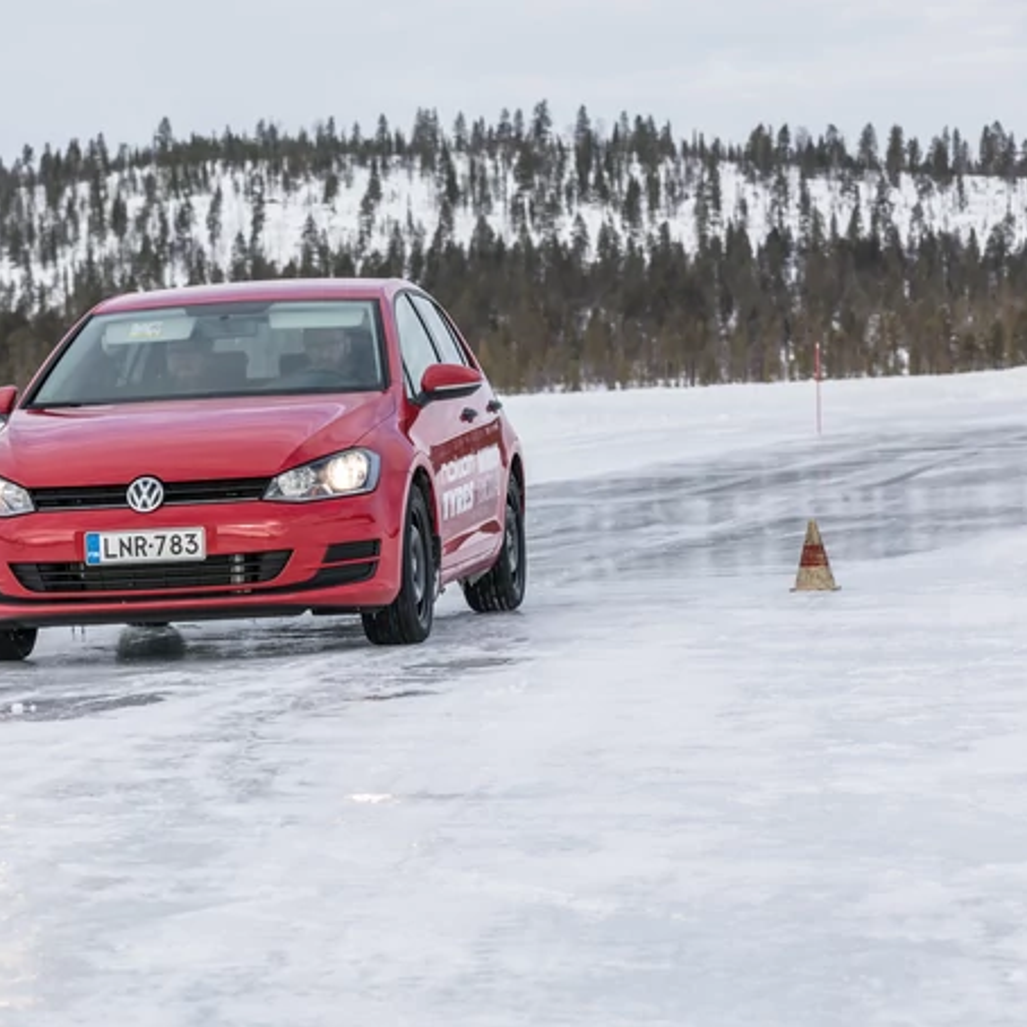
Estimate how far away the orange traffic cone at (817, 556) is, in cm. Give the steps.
Opposite edges: (813, 518), (797, 591)
Actual size ~ 38.4 cm
Apparent size = sqrt((813 - 797)**2 + (591 - 518)**2) = 75 px
Focal length ~ 2600 px
Depth = focal length * actual size / apparent size = 2600 * 38.4 / 75 = 1331.2 cm
